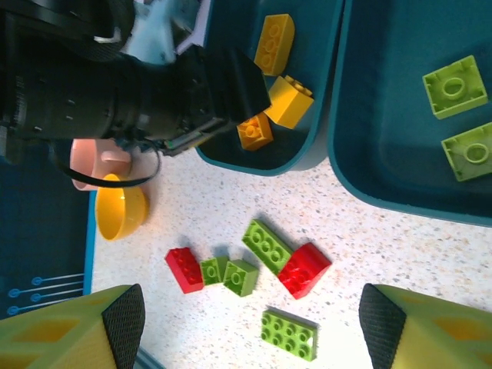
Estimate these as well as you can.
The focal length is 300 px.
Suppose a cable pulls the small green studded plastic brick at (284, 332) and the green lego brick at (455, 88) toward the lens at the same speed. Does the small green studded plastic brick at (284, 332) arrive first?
no

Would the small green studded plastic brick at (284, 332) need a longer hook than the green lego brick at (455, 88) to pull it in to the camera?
yes

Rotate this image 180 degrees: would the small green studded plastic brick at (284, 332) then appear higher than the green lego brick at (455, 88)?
yes

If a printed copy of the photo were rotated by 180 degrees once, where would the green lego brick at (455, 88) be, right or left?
left

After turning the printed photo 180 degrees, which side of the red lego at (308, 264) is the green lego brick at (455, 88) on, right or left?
left

